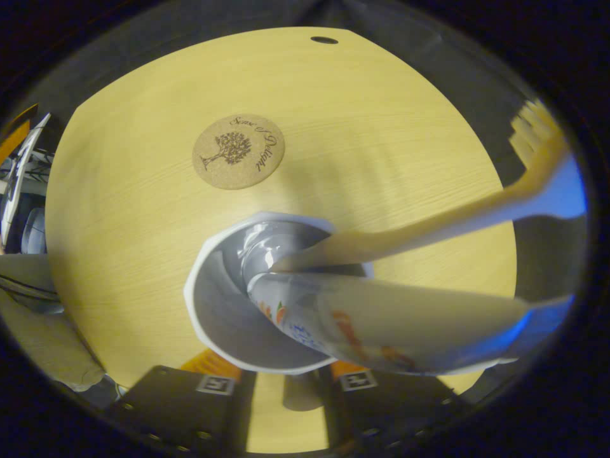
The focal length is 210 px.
camera range to the surface at (375, 111): 22.5 centimeters.
range the surface at (313, 166) to the surface at (190, 243): 15.8 centimeters.
the surface at (313, 166) range from camera: 21.1 centimeters.
